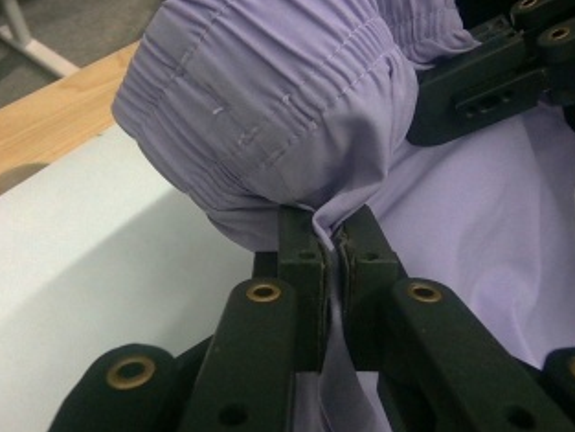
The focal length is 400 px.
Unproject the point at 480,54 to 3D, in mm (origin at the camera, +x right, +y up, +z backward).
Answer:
(48, 40, -99)

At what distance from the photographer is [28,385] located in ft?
0.503

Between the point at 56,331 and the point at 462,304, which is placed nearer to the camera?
the point at 462,304

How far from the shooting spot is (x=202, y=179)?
0.096 meters

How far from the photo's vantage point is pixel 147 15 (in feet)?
5.258

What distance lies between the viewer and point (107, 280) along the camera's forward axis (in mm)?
185

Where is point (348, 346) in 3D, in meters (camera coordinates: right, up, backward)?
(0.013, -0.027, -0.083)

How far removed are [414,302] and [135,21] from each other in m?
1.804

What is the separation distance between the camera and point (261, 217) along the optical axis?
102mm

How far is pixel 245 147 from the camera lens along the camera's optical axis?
0.088m

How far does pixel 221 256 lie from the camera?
0.200 metres

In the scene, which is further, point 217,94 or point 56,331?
point 56,331

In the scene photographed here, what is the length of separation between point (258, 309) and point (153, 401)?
0.022 meters

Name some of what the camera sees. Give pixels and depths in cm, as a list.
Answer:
- waistband [289,87]: 8.2 cm

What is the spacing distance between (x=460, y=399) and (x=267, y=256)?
0.053 meters

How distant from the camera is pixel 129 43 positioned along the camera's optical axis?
4.788ft

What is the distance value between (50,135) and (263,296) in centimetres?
26.7

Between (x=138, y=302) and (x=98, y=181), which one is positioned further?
(x=98, y=181)
